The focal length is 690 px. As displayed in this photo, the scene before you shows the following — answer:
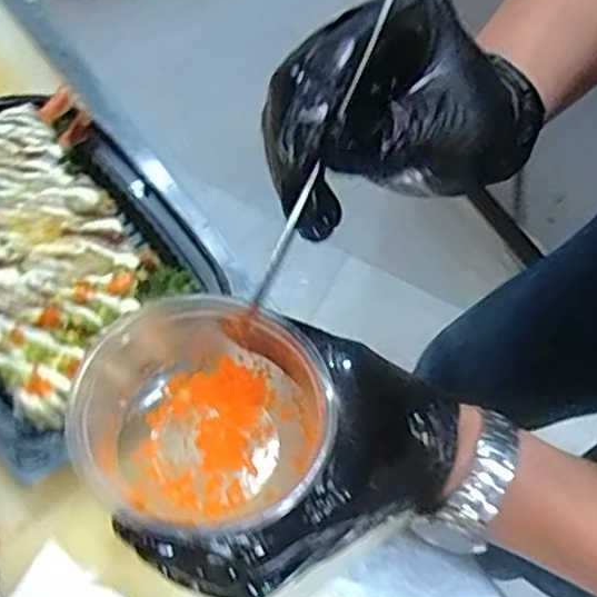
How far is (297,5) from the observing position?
6.407 ft

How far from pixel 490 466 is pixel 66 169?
0.319m

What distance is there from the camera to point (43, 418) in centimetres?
37.3

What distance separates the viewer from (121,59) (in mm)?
1732

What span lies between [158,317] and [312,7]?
1.848m

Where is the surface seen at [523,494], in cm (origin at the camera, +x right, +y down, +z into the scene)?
(10.3, 9.3, 32.7)

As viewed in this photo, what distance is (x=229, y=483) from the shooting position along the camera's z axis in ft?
1.014

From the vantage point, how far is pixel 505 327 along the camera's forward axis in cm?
71.7

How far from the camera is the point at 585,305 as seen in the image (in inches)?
24.93

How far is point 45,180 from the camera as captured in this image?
1.447 feet

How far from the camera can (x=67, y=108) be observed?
478mm

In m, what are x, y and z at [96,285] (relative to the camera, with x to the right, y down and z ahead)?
(-0.125, -0.007, 0.413)

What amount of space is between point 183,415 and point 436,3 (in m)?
0.203

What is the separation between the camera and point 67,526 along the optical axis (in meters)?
0.381

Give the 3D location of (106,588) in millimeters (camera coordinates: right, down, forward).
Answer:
(-106, 159, 358)
